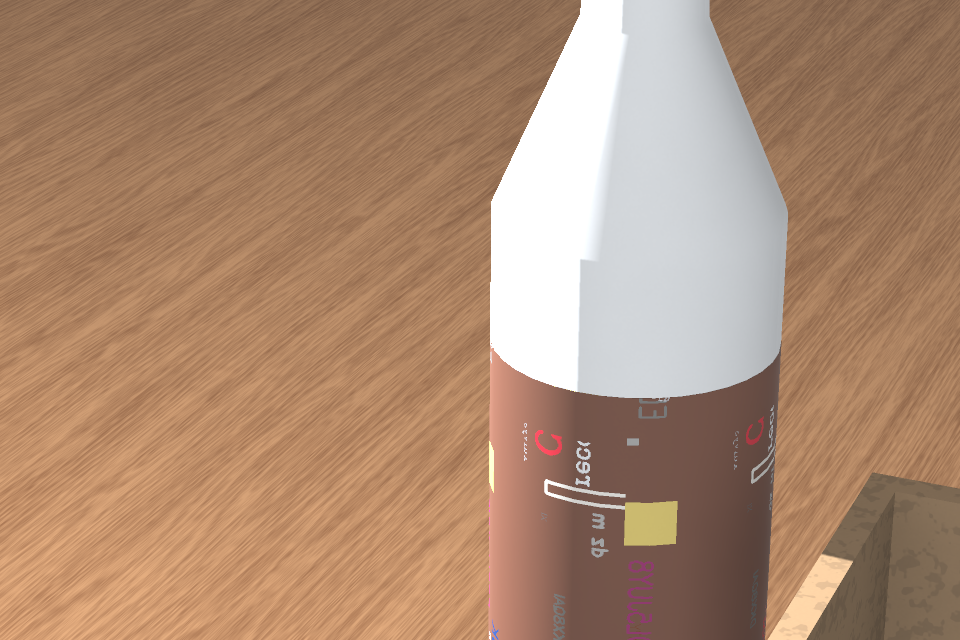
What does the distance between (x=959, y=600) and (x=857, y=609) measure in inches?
1.51

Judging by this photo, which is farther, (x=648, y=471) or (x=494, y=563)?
(x=494, y=563)

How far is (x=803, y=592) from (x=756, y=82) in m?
3.383

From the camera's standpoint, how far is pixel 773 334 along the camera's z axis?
0.651m

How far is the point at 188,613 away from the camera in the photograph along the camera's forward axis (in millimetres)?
2464

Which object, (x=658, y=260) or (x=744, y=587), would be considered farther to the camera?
(x=744, y=587)

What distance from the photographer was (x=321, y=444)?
279.8 centimetres

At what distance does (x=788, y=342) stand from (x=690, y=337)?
2.441 metres

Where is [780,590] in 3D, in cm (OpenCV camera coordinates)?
(29.5, 26.5, 250.8)

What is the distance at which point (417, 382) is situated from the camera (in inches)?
115.91

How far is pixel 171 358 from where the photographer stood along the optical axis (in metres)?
3.003

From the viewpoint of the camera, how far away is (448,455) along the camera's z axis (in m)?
2.774

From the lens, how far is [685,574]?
65.7cm

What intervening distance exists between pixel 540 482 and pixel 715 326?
63 millimetres

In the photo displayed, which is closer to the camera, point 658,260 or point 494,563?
point 658,260

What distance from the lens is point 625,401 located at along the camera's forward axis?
0.635m

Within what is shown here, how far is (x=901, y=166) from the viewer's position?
3604 mm

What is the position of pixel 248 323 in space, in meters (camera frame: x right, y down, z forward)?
(-0.280, 0.004, 3.096)

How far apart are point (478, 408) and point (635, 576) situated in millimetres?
2228

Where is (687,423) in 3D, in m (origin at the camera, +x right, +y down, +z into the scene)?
(0.052, 0.026, 0.639)

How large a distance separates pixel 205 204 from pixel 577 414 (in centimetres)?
285.4
